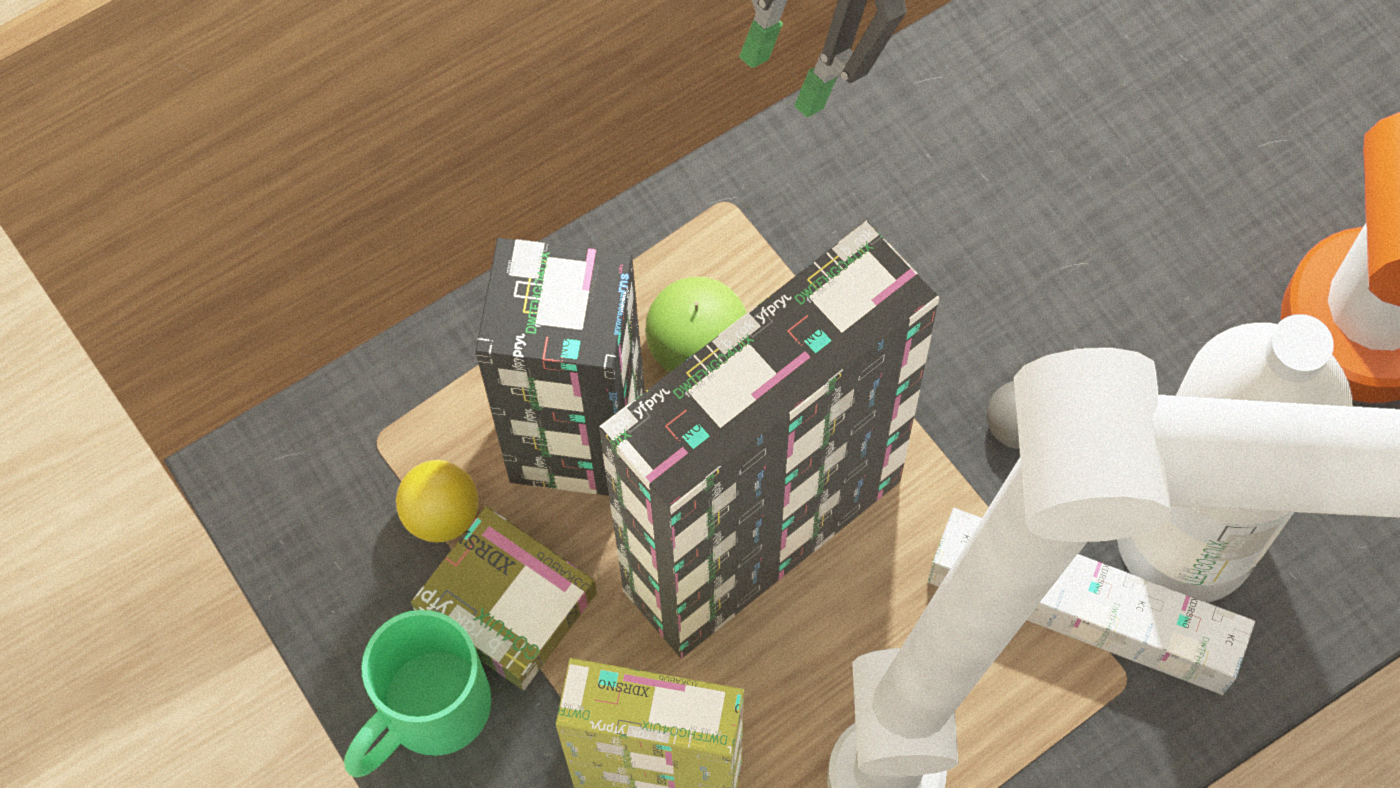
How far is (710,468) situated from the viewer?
3.808ft

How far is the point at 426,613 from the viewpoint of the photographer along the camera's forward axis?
1347mm

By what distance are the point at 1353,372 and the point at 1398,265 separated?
0.501 feet

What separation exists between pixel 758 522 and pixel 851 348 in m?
0.152

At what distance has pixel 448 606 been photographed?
55.33 inches

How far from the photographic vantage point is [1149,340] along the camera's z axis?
1.497 m

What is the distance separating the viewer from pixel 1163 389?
1.484m

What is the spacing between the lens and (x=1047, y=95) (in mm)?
1562

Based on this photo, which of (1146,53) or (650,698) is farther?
(1146,53)

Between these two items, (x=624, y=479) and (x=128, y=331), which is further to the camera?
(x=128, y=331)

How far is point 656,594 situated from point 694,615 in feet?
0.093

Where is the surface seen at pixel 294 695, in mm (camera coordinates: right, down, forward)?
(-402, 299, 2316)

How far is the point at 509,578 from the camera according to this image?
55.57 inches

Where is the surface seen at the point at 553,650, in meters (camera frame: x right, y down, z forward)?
(-0.089, 0.156, 1.423)

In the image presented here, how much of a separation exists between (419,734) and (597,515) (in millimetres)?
187

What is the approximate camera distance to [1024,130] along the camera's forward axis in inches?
61.13

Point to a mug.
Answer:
(420, 684)

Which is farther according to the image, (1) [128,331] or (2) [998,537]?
(1) [128,331]
